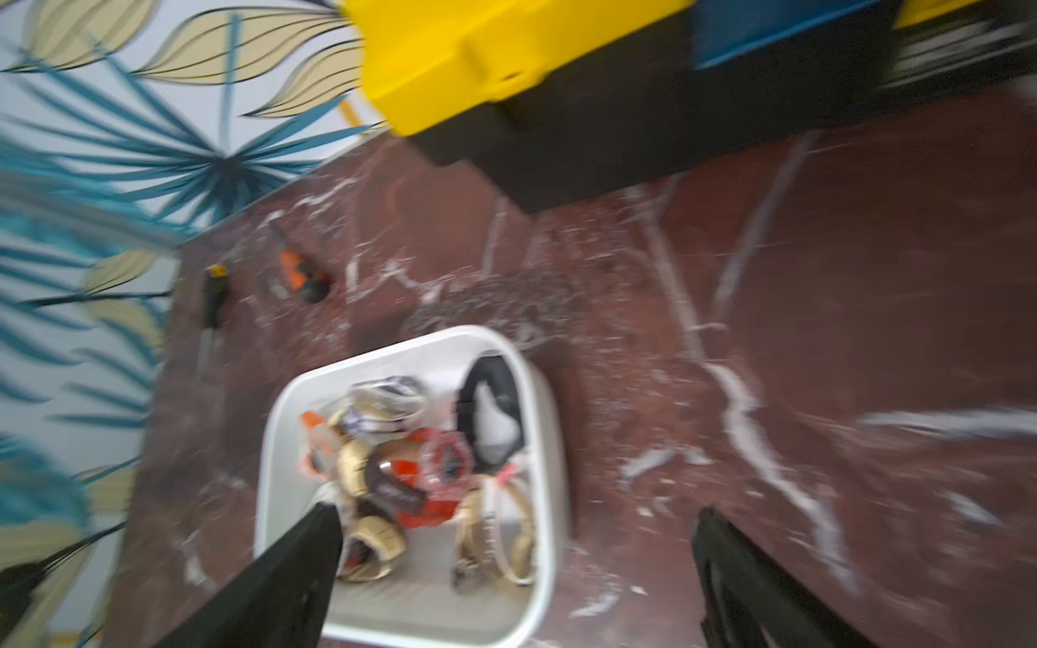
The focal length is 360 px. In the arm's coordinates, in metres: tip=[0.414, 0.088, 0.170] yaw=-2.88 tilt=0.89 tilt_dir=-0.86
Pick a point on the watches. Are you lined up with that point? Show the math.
Watches: pixel (428, 465)
Going straight down, the gripper lands at: (628, 479)
Gap right in the image ≈ -0.115 m
Gap up in the image ≈ 0.006 m
Image right, in the arm's axes = (cos(yaw), sin(yaw)) = (cos(-2.88), sin(-2.88)) = (-0.966, -0.259)
Image up, in the arm's axes = (-sin(yaw), cos(yaw)) = (0.259, -0.966)
Move = gap right × image right + gap up × image up = -0.115 × (-0.966, -0.259) + 0.006 × (0.259, -0.966) = (0.113, 0.024) m
Target = tip + move = (0.414, 0.088) + (0.113, 0.024) = (0.527, 0.112) m
Distance to move = √(0.113² + 0.024²) = 0.116 m
Lined up (within 0.02 m)? 0.116 ≥ 0.02, so no
